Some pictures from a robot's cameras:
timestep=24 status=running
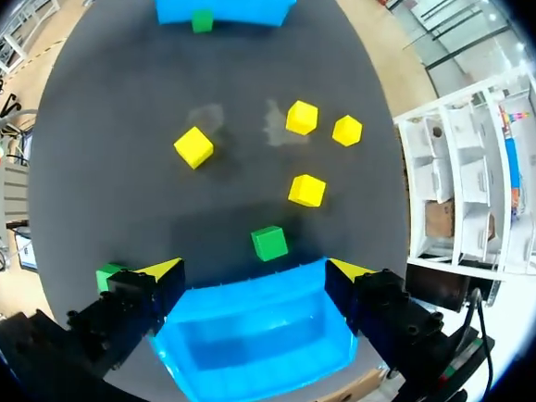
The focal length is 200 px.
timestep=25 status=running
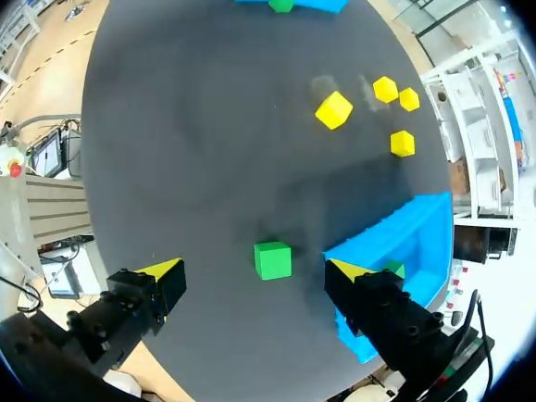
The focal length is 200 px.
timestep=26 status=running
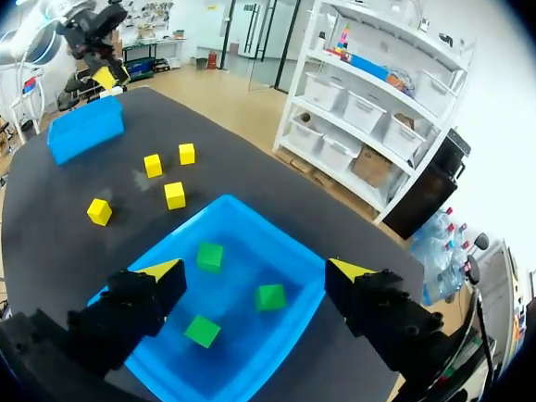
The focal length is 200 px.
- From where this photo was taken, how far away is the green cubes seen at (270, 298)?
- 211 mm
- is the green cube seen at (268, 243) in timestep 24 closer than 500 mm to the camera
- yes
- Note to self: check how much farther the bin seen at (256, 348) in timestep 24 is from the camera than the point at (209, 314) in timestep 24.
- 77 mm
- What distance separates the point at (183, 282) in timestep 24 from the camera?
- 99 mm
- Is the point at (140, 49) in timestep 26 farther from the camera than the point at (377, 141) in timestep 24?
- yes
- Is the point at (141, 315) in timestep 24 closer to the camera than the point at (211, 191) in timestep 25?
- yes
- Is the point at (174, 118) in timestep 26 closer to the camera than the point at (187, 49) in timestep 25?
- no
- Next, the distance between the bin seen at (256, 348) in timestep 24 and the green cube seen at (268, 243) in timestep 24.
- 167 mm
